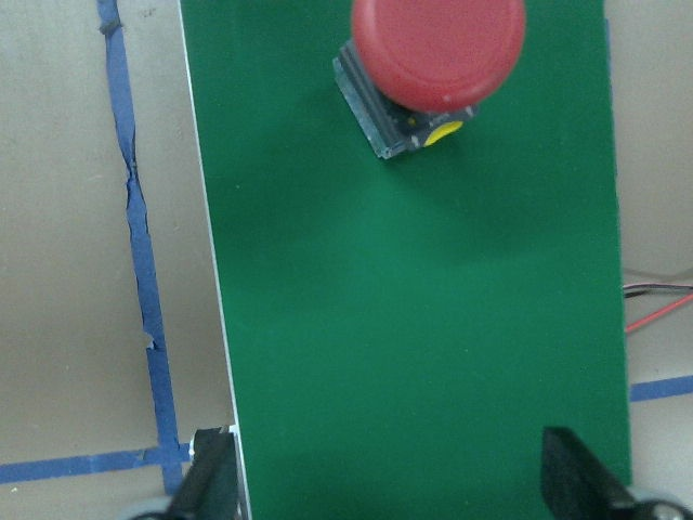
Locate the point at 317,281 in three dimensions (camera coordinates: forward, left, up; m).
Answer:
(0.182, 0.011, -0.008)

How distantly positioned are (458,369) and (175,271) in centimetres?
14.6

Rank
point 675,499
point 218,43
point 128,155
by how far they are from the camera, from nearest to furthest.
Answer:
point 218,43
point 128,155
point 675,499

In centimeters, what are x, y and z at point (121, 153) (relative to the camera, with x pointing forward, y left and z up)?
(24.5, 11.0, 5.2)

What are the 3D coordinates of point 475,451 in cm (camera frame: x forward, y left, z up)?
(19.2, -4.8, -7.3)

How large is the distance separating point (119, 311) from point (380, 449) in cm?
14.8

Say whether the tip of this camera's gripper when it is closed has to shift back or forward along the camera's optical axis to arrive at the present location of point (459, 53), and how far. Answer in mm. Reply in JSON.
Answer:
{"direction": "back", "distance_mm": 48}

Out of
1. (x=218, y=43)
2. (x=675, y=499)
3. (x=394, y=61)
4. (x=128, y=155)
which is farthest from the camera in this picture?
(x=675, y=499)

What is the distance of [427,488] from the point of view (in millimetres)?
192

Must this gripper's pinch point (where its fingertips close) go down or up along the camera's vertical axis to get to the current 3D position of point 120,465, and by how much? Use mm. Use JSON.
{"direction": "down", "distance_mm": 48}

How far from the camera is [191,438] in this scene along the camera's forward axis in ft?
0.848

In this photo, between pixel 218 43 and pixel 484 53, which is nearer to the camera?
pixel 484 53

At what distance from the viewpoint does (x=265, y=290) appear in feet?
0.592

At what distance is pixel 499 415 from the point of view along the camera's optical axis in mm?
191

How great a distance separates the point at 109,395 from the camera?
25.4 centimetres

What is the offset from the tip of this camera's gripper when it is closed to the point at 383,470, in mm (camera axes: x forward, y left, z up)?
(30, -1, -22)

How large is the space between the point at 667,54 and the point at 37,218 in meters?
0.328

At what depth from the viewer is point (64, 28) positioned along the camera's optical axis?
239 mm

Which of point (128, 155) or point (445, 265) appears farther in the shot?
point (128, 155)

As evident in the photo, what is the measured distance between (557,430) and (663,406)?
17.6 cm

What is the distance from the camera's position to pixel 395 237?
7.19 inches

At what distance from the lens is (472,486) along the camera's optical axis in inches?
7.60

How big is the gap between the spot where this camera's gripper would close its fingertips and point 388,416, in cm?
2.8

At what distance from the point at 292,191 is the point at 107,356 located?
14.5 cm

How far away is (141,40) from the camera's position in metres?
0.242

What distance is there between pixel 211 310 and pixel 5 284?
0.101m
